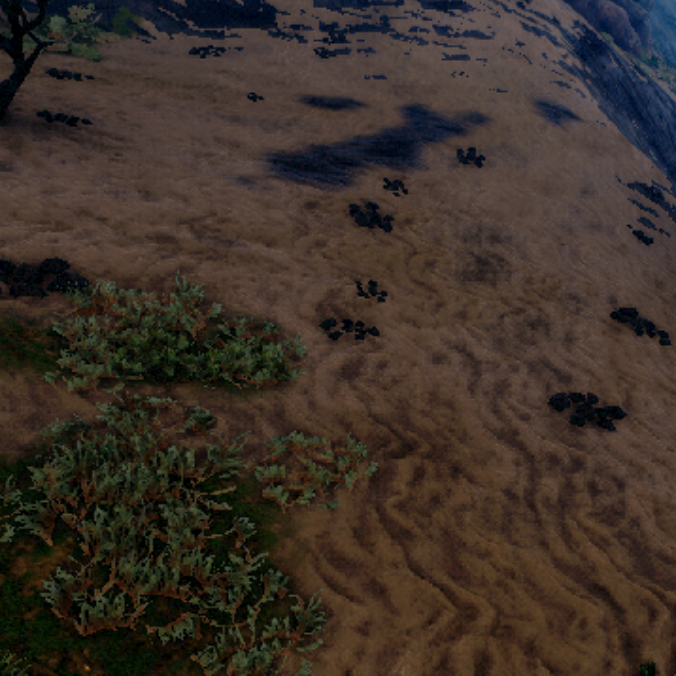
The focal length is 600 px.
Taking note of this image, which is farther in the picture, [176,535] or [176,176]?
[176,176]

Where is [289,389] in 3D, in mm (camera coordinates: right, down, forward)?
(-326, 399, 4496)

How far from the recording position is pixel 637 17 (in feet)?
108

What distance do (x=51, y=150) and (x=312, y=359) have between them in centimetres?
504

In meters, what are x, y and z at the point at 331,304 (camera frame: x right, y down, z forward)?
(-0.03, -0.30, 5.97)

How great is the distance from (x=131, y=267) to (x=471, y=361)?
10.4ft

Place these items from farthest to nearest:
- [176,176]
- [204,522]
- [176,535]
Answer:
[176,176]
[204,522]
[176,535]

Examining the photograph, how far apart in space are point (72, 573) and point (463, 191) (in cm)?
909

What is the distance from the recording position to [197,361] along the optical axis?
177 inches

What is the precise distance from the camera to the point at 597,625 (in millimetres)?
3058

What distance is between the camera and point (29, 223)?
19.7ft

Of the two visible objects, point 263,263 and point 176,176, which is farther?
point 176,176

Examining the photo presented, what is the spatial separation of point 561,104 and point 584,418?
502 inches

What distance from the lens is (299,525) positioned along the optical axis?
10.9ft

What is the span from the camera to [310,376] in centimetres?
474

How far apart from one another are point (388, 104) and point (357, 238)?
6.71 meters

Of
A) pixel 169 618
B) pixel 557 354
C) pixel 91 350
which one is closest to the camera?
pixel 169 618

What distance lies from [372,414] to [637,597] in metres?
2.15

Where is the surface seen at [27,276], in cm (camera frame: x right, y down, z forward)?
(-232, -43, 502)

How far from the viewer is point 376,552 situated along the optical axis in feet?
10.7

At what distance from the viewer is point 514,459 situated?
170 inches

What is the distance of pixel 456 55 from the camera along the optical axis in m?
16.0

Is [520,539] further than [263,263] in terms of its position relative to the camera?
No
